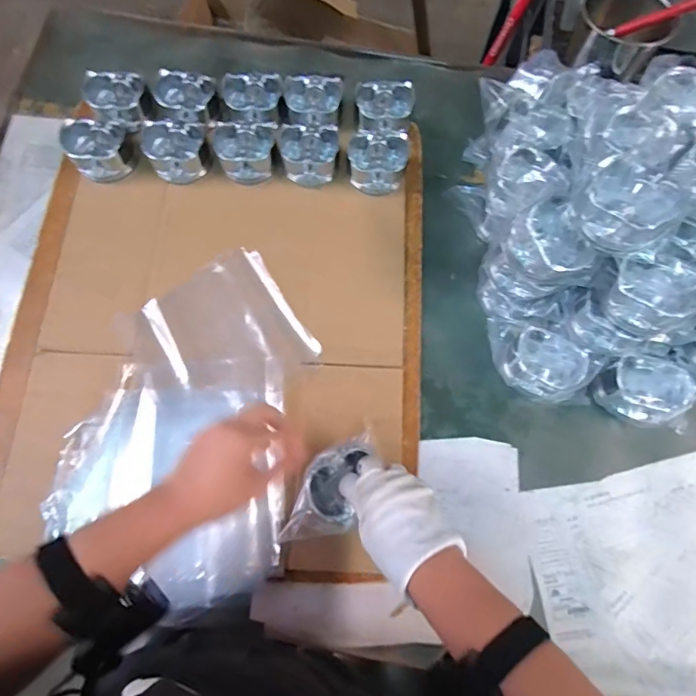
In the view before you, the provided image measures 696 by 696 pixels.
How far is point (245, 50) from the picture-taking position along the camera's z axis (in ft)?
2.24

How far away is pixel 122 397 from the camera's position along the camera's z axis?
0.51 metres

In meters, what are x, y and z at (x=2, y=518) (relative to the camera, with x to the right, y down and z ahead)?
(-0.384, 0.190, 0.491)

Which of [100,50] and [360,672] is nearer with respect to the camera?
[360,672]

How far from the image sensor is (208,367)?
0.54 meters

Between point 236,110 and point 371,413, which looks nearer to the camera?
point 371,413

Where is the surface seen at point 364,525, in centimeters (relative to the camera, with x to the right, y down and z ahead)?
(1.5, 16.1, 40.1)

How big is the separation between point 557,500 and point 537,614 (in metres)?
0.12

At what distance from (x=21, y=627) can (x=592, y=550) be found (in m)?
0.53

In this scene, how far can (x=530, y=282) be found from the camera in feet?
1.63

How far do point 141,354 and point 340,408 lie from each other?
10.07 inches

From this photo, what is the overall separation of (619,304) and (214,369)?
455 mm

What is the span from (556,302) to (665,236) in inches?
4.58

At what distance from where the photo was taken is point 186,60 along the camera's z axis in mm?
671

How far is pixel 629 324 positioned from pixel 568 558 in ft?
0.87

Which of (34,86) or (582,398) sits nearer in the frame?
(582,398)

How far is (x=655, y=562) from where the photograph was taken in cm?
49.3

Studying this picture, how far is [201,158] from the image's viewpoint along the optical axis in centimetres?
59.0

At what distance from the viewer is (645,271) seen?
451 millimetres

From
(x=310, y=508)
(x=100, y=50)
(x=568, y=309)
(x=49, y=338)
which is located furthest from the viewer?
(x=100, y=50)

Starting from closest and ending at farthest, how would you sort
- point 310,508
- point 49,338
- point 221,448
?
point 221,448 < point 310,508 < point 49,338

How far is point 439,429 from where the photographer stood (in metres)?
0.54

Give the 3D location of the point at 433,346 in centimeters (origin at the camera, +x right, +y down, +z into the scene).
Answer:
(11.0, -0.2, 56.5)
